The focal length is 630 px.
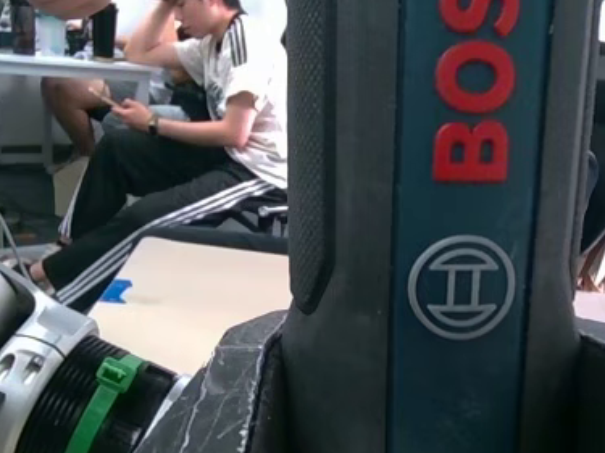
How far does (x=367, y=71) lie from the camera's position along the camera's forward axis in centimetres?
6.4

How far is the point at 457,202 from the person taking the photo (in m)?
0.06

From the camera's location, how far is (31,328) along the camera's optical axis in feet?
0.85

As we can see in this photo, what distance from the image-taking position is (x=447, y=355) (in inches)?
2.66

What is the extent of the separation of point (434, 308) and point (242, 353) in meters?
0.03

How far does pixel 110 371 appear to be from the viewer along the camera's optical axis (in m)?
0.25

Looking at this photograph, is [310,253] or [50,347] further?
[50,347]

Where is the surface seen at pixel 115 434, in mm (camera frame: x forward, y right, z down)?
(242, -69, 78)

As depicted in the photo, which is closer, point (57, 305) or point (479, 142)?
point (479, 142)

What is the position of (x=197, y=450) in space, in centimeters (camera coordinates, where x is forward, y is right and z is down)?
(6.2, -1.0, 2.2)

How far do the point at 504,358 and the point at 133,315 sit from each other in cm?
48.3

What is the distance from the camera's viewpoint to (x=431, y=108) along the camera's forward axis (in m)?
0.06

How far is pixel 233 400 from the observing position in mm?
68

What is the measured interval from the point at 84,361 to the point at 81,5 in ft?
1.02

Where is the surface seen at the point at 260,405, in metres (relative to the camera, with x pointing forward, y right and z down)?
(0.067, -0.004, 0.019)

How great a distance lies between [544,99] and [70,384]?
0.23 m

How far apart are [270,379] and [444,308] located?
0.02 meters

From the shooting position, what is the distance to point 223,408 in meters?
0.07

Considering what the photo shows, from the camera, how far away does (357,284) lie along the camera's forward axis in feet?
0.22

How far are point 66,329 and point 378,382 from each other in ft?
0.71
